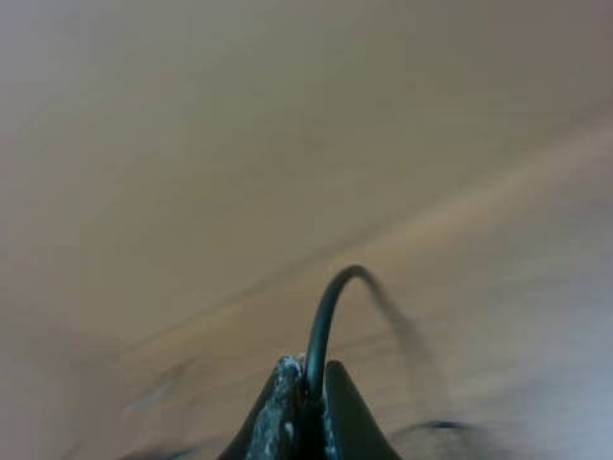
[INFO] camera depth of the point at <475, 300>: 438 millimeters
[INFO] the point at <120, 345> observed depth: 919 millimeters
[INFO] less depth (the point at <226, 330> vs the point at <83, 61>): The point at <83, 61>
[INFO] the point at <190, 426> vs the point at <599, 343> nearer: The point at <599, 343>
